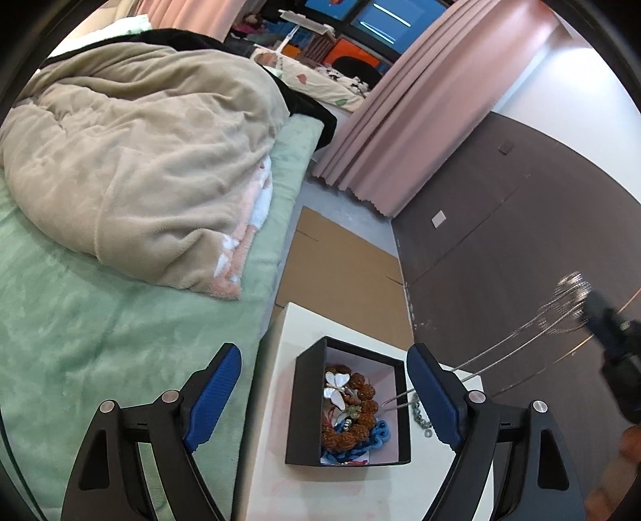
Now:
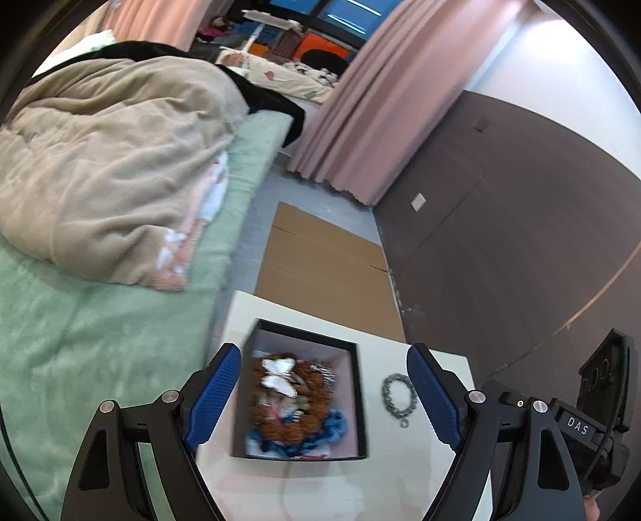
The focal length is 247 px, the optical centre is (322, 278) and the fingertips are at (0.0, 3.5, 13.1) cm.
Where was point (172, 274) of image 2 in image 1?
[229, 283]
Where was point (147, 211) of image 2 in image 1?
[202, 214]
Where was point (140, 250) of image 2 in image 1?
[195, 254]
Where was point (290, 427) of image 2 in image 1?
[344, 436]
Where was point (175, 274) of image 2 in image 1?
[231, 283]
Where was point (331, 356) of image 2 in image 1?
[377, 370]
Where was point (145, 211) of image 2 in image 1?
[199, 213]
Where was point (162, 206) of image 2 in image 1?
[215, 209]
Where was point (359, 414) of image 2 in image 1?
[403, 424]
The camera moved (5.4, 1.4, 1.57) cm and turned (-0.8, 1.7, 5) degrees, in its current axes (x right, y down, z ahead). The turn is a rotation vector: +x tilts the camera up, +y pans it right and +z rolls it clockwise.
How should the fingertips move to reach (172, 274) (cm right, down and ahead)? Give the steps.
Same point in image 1: (229, 283)
Lens distortion: too large to triangulate
Depth by eye ≈ 22.7 cm
Right of the camera ≈ -15.8 cm
Down from the camera ≈ -0.4 cm
From the fingertips = (right, down, depth) - fingertips = (-15.8, -0.4, 22.7) - (0.0, 3.5, 13.1) = (-15.8, -3.9, 9.6) cm
Between the fingers? no
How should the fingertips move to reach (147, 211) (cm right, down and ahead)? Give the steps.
Same point in image 1: (202, 214)
Lens distortion: too large to triangulate
Depth by eye ≈ 22.4 cm
Right of the camera ≈ -20.1 cm
Down from the camera ≈ -7.7 cm
From the fingertips = (right, down, depth) - fingertips = (-20.1, -7.7, 22.4) - (0.0, 3.5, 13.1) = (-20.1, -11.2, 9.3) cm
Between the fingers? no
